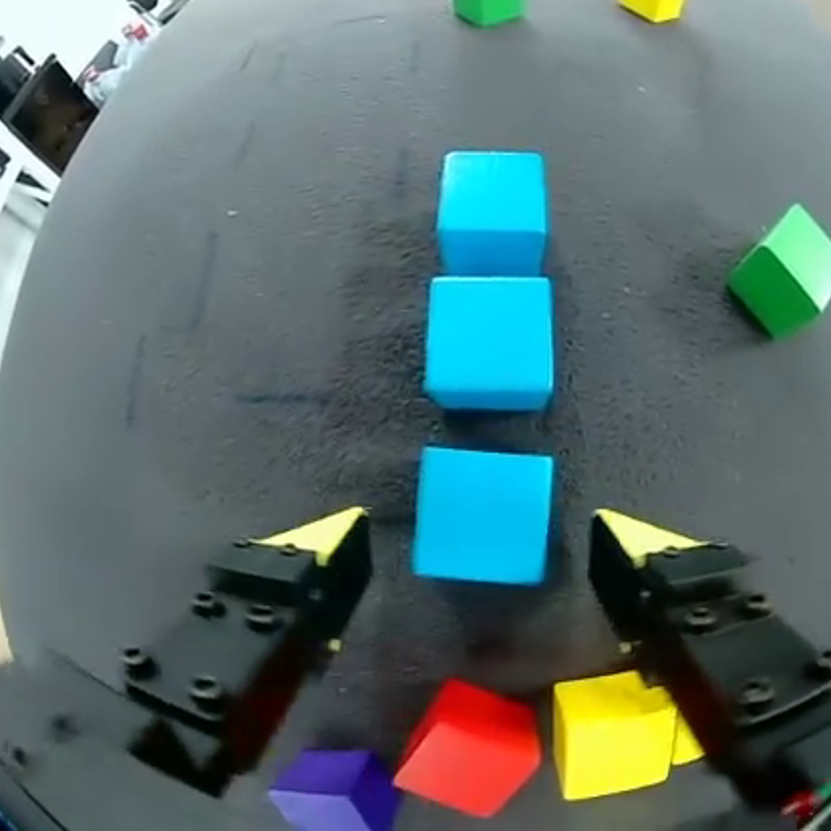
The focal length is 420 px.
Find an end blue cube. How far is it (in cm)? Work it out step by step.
Pixel: (483, 514)
Edges: (417, 512), (550, 522)
Size in the image = √((550 - 417)² + (522 - 512)²) = 133 px
True size ≈ 3.0 cm
Depth = focal length · true size / size in the image = 420 · 3.0 / 133 = 9.5 cm
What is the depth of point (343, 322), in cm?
13.8
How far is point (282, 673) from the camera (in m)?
0.05
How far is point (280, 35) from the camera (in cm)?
20.2
